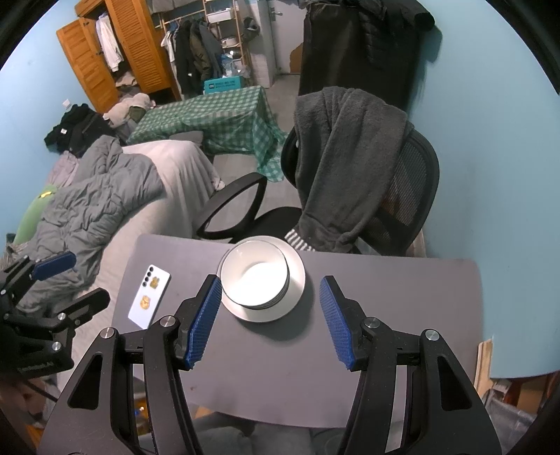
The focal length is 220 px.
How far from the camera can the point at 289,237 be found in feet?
2.209

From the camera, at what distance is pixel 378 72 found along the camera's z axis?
1.995 ft

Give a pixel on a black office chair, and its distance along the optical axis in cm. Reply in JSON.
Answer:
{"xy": [403, 196], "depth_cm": 40.5}

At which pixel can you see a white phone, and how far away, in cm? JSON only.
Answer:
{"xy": [149, 301], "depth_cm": 41.1}

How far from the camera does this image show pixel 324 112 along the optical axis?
16.85 inches

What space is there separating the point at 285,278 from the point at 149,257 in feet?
1.170

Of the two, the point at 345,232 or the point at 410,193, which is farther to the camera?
the point at 345,232

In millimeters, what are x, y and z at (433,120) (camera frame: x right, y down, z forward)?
(570, -372, 542)

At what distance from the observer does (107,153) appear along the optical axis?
1.040 metres

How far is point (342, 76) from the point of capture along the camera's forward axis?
2.216 feet

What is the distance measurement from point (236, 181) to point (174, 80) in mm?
1786

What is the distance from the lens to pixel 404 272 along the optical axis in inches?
15.19

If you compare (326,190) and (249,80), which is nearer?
(326,190)

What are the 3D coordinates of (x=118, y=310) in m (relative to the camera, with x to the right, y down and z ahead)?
(-0.373, 0.207, 0.404)

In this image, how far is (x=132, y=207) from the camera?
81.9cm

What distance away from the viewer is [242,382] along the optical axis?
1.059 feet

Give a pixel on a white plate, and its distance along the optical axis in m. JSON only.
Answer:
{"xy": [296, 280], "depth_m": 0.362}

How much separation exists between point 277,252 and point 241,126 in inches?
48.37

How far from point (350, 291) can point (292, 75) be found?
103.83 inches

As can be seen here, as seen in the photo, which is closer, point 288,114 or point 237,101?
point 237,101

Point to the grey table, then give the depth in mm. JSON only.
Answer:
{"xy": [403, 308], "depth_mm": 352}
